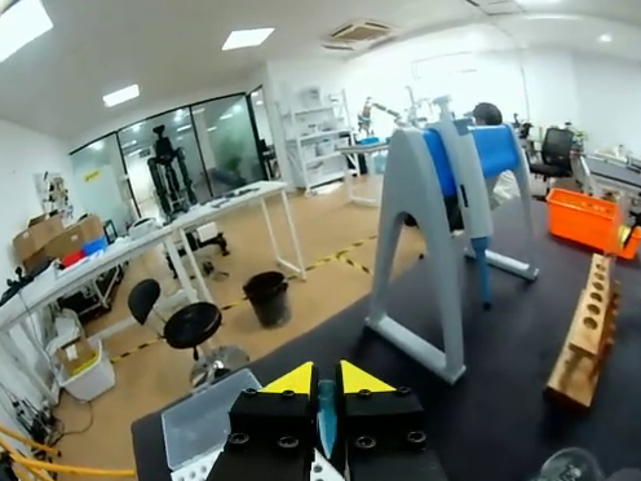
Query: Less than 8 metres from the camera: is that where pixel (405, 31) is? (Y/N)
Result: Y.
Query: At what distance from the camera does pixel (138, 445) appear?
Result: Maybe 22.7 centimetres.
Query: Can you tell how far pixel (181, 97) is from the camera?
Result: It's 452.0 centimetres away.
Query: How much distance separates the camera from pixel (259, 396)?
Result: It's about 7.9 centimetres away.
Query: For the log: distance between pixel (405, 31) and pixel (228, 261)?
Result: ~434.4 centimetres
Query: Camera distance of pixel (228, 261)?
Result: I'd say 271.6 centimetres.
